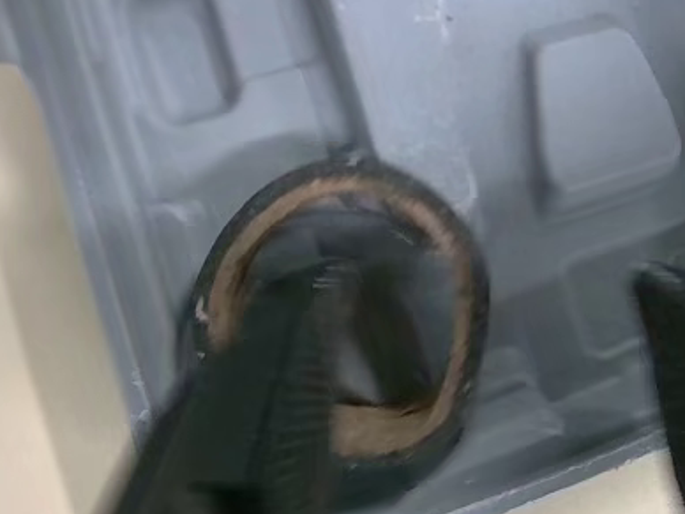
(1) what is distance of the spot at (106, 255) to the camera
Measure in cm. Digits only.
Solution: 10.0
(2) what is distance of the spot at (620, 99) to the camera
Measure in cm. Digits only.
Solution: 11.6
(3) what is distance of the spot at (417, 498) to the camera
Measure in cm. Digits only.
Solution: 10.1
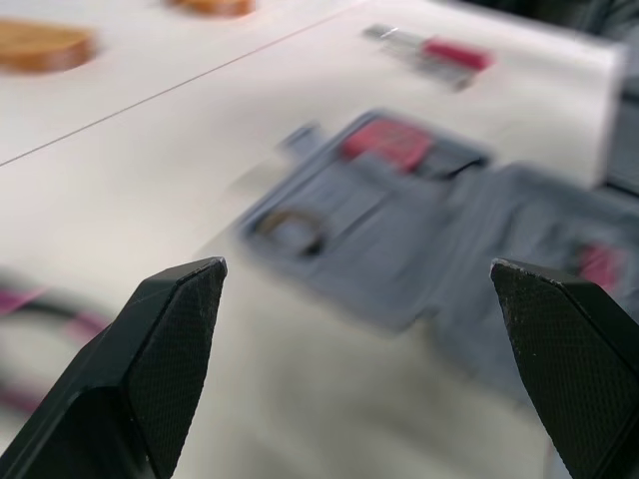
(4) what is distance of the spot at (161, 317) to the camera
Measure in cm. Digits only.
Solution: 6.6
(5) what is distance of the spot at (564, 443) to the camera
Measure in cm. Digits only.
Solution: 7.2
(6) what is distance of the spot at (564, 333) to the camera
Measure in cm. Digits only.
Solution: 7.3
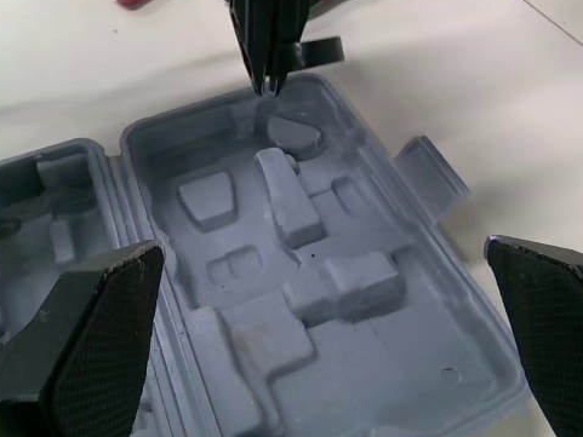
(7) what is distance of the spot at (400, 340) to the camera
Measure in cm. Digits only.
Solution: 19.8
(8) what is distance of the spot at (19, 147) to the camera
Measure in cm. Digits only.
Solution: 26.8
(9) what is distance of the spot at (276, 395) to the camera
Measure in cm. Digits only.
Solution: 18.3
